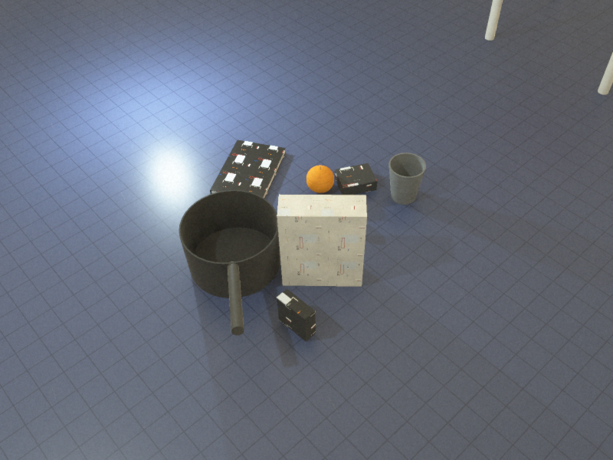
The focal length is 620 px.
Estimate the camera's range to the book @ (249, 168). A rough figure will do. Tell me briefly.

1.5 m, roughly.

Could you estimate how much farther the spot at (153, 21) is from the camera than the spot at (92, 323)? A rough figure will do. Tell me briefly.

It's 0.8 m farther away.

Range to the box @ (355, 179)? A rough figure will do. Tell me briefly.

About 1.4 m from the camera.

